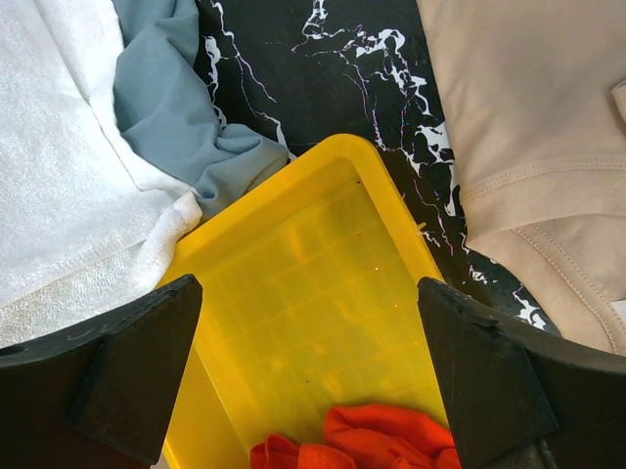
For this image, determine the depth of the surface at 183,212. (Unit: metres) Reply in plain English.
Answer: I'd say 0.250 meters.
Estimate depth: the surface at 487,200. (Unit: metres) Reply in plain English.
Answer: I'd say 0.204 meters.
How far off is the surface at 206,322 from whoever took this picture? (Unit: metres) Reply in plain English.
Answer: I'd say 0.327 meters.
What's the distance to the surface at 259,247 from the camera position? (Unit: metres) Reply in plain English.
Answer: Somewhere near 0.293 meters.
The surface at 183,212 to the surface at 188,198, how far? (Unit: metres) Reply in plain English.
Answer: I get 0.010 meters.
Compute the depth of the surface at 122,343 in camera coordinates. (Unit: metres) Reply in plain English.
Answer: Maybe 0.091 meters.
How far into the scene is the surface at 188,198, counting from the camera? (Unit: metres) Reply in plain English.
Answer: 0.252 meters.
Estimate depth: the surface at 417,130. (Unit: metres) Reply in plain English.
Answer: Looks like 0.235 meters.
